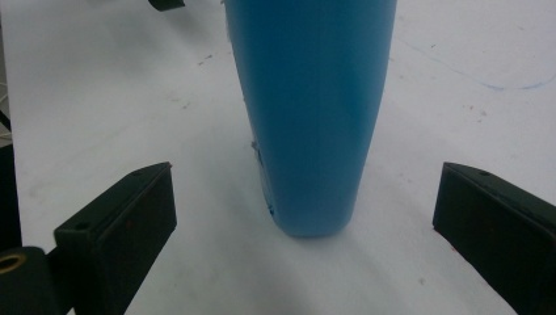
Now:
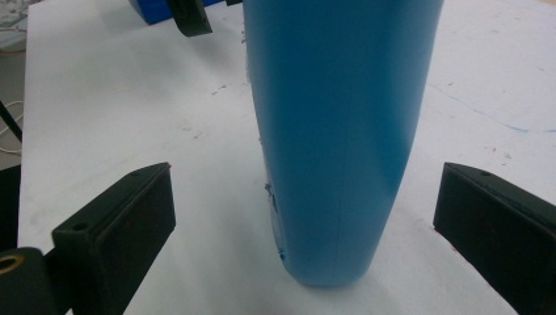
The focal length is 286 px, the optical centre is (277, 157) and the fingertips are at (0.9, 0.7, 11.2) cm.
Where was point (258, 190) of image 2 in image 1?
[249, 154]
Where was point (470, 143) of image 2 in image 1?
[449, 102]
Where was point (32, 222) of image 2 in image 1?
[31, 194]
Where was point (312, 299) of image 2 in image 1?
[300, 249]
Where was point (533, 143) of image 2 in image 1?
[508, 100]
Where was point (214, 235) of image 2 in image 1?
[208, 198]
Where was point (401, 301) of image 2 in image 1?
[381, 246]
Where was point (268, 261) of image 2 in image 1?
[259, 219]
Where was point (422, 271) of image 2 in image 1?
[401, 220]
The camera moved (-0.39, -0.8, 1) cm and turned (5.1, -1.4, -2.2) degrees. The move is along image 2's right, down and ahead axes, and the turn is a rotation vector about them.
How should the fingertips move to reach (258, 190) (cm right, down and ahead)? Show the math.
Same point in image 1: (249, 154)
Lens distortion: small, but the point shifts too little to triangulate reliably
Depth ≈ 22.9 cm
Right of the camera = (x - centre x) · depth / focal length = (258 - 277) · 22.9 / 286 = -1.5 cm
Down from the camera = (y - centre y) · depth / focal length = (190 - 157) · 22.9 / 286 = 2.6 cm
Offset = (right, down, depth) - fingertips = (-1.5, 2.6, 22.9) - (0.9, 0.7, 11.2) = (-2.4, 1.9, 11.7) cm
Between the fingers? no
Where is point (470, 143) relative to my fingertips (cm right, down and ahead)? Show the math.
Same point in image 1: (449, 102)
Lens distortion: small
Without the rotation = (449, 102) rotated by (-5.1, 1.4, 2.2) degrees = (458, 134)
Shift in x = 458 - 470 = -12 px
Pixels from centre = 458 - 277 = 181 px
Depth = (focal length · move right - pixels from centre · move ahead) / shift = (286 · (-0.39) - 181 · 1) / (-12) = (-111.54 - 181) / (-12) = -292.54 / (-12) = 24.4 cm
Right of the camera = (x - centre x) · depth / focal length = (470 - 277) · 24.4 / 286 = 16.5 cm
Down from the camera = (y - centre y) · depth / focal length = (143 - 157) · 24.4 / 286 = -1.2 cm
Offset = (right, down, depth) - fingertips = (16.5, -1.2, 24.4) - (0.9, 0.7, 11.2) = (15.6, -1.9, 13.2) cm
Between the fingers? no
